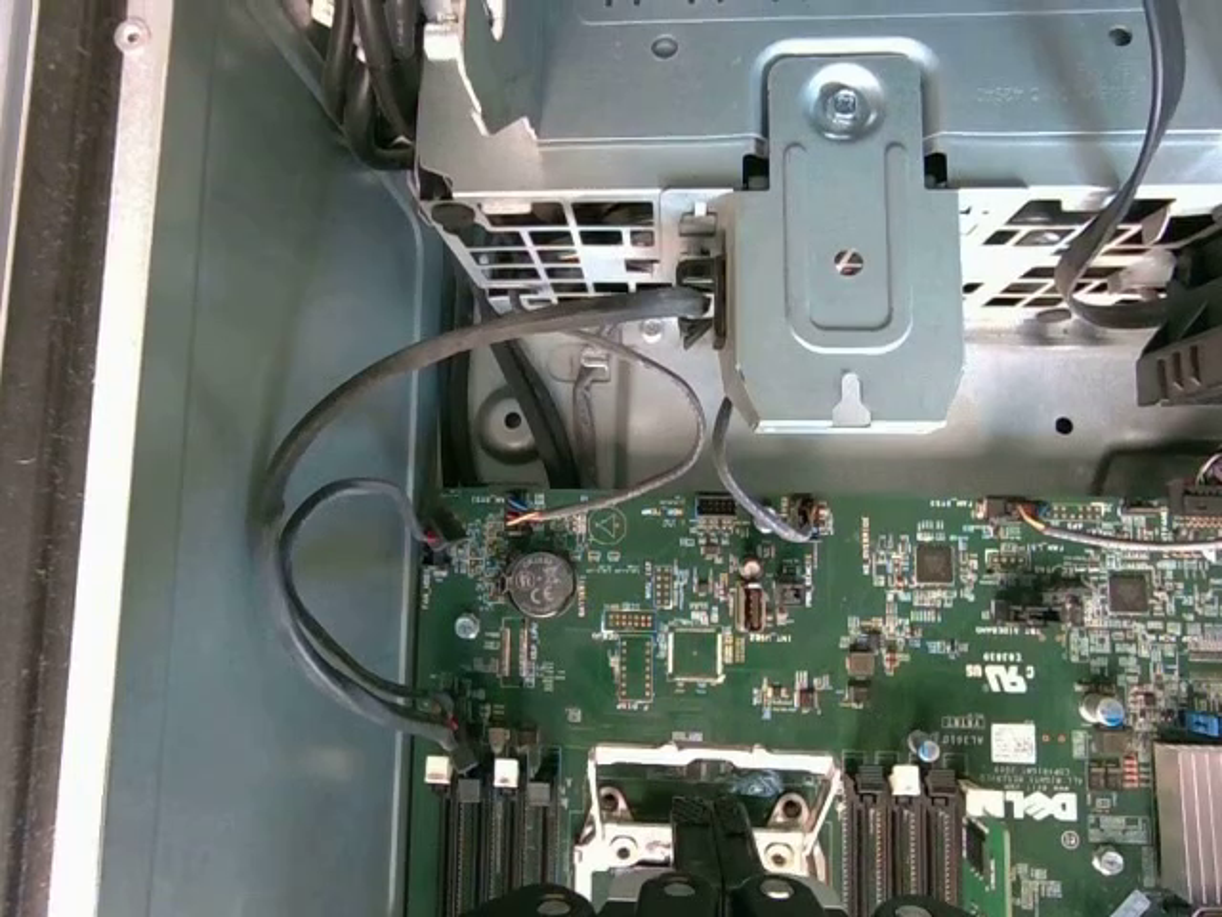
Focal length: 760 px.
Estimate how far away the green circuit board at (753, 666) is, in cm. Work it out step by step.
True size ≈ 23.1 cm
Edge pixels: (417, 607), (1158, 739)
Size in the image = √((1158 - 417)² + (739 - 607)²) = 753 px
Distance from the camera = focal length × true size / size in the image = 760 × 23.1 / 753 = 23.3 cm
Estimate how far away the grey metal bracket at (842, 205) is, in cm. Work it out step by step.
True size ≈ 8.4 cm
Edge pixels: (842, 56), (842, 430)
Size in the image = 430 - 56 = 374 px
Distance from the camera = focal length × true size / size in the image = 760 × 8.4 / 374 = 17.1 cm
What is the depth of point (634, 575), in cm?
24.1
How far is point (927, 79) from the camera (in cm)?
16.7
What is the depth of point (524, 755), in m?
0.24
